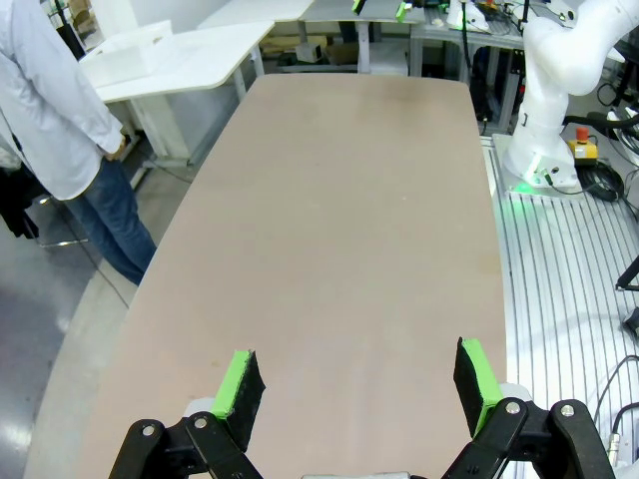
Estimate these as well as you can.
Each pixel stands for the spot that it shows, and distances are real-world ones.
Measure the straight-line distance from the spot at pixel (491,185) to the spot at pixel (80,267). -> 212 cm
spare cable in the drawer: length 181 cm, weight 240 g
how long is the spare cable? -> 181 cm
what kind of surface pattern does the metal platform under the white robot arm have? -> long parallel grooves
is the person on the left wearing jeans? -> yes, blue jeans
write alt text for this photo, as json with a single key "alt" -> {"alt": "a robot gripper's view over a brown tabletop in a lab, with a person standing on the left and a white robot arm on the right"}
